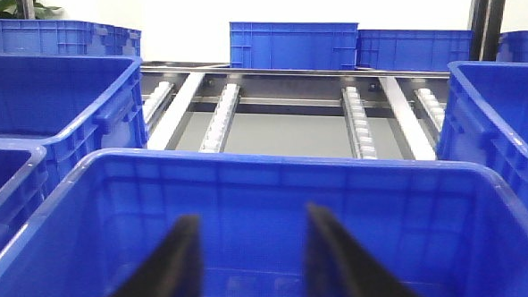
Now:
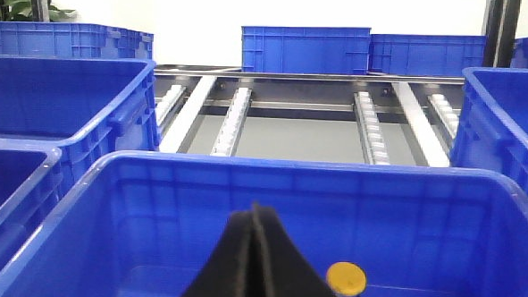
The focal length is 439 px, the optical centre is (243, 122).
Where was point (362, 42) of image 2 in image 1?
[349, 37]
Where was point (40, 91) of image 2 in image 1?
[25, 89]
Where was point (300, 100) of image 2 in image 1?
[289, 96]
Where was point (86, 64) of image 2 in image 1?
[72, 62]
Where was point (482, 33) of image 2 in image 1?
[468, 27]
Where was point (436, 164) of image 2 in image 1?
[422, 157]
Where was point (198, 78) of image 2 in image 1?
[186, 74]
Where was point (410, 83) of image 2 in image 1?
[397, 78]
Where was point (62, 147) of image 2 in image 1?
[47, 145]
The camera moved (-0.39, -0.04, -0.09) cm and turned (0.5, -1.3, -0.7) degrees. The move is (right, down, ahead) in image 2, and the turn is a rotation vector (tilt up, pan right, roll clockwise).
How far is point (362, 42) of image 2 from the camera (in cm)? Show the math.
In image 1: (349, 37)
Lens distortion: small
Without the rotation = (349, 37) rotated by (-0.5, 1.3, 0.7) degrees = (360, 42)
Disparity in x = 360 − 362 = -2 px, too small to triangulate
Depth ≈ 144.2 cm
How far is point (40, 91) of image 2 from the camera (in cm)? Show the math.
In image 1: (25, 89)
Lens distortion: small
Without the rotation = (25, 89) rotated by (-0.5, 1.3, 0.7) degrees = (38, 91)
Disparity in x = 38 − 40 = -2 px, too small to triangulate
Depth ≈ 83.1 cm
